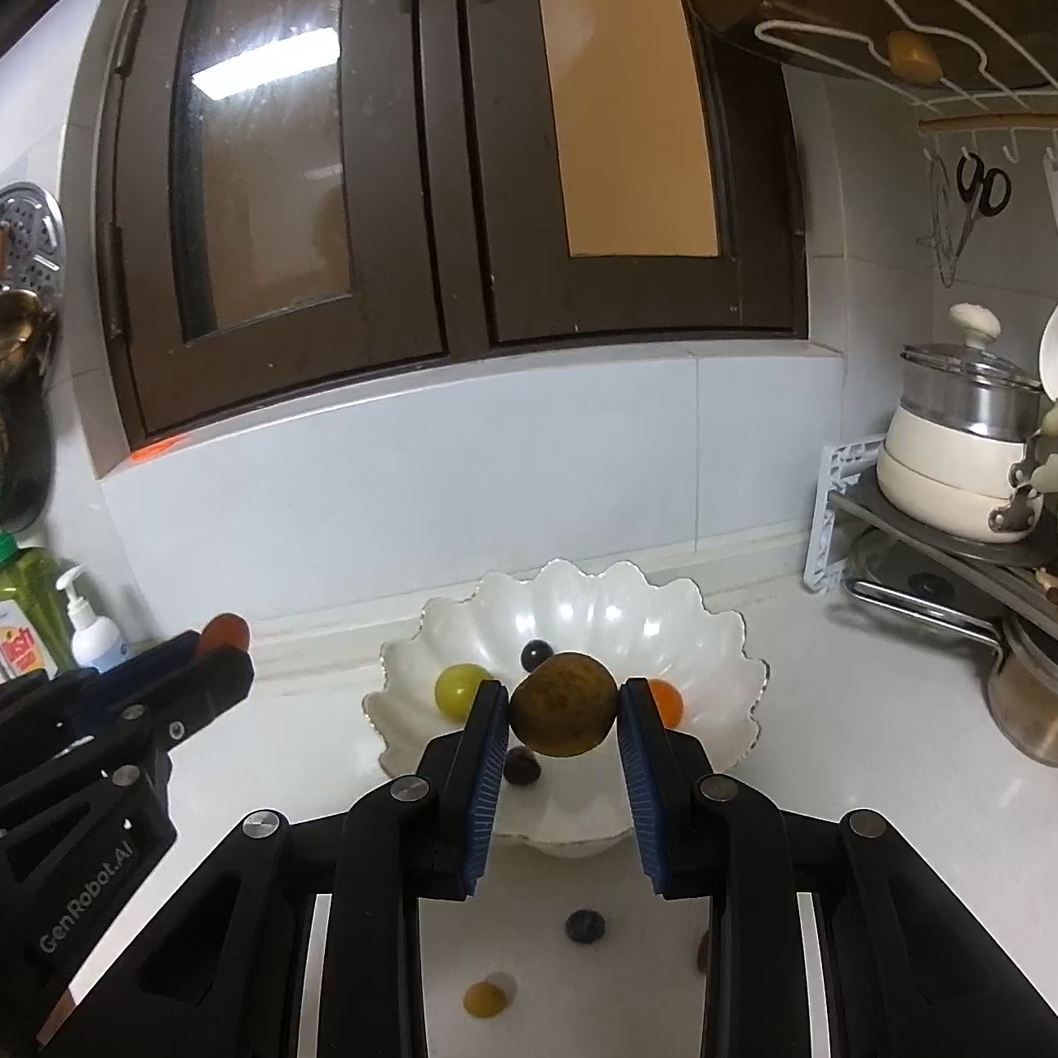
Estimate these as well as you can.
Does the width of the brownish-yellow round fruit @ (562,709) exceed 6.5 cm? (Y/N)

N

If the brownish-yellow round fruit @ (562,709) stays put, does the white scalloped bowl @ (647,632) need a nudge closer to the camera or farther from the camera to meet it?

closer

